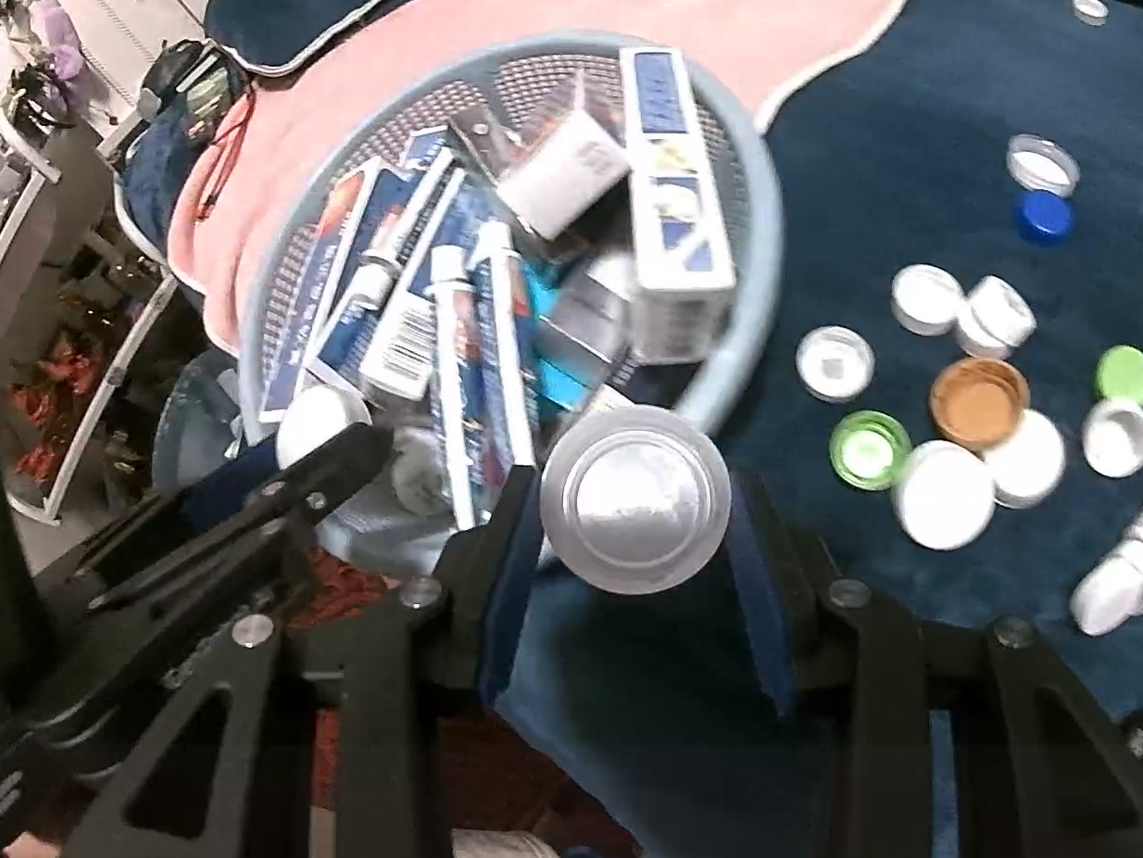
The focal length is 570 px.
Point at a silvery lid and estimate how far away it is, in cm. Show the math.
Position in the image: (635, 512)
Edge pixels: (616, 410), (655, 592)
Size in pixels = sqrt((655 - 616)**2 + (592 - 410)**2) = 186 px
Actual size ~ 4.1 cm
Distance from the camera = focal length * actual size / size in pixels = 570 * 4.1 / 186 = 12.6 cm
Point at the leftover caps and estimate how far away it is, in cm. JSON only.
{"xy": [978, 399], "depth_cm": 19.2}
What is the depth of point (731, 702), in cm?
18.2
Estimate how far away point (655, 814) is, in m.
0.170
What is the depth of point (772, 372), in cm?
22.8
